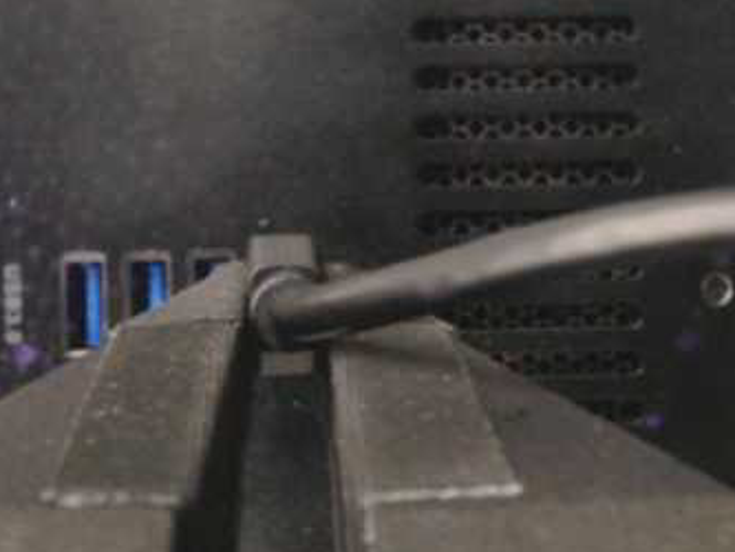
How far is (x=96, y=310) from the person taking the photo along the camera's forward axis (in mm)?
180

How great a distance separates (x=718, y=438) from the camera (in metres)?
0.187

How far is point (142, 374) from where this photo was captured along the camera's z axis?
12.2 cm

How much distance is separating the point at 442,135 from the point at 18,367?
0.061 meters

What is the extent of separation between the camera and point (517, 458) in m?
0.104

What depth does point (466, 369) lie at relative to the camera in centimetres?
12.7

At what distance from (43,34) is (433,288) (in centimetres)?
7.3

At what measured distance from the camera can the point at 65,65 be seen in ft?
0.578

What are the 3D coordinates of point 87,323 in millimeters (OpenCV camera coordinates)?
(-36, 6, 181)

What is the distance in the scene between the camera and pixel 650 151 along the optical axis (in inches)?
7.25

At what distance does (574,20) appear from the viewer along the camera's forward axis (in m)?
0.185

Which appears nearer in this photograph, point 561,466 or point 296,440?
point 561,466

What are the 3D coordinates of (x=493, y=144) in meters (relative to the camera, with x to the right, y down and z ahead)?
(0.016, -0.017, 0.183)

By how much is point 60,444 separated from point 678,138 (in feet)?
0.345

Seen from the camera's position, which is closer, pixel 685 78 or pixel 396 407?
pixel 396 407

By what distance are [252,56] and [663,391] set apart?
68mm

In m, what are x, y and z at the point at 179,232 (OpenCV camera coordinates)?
(-0.023, -0.005, 0.179)

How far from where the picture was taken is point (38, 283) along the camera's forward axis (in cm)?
17.7
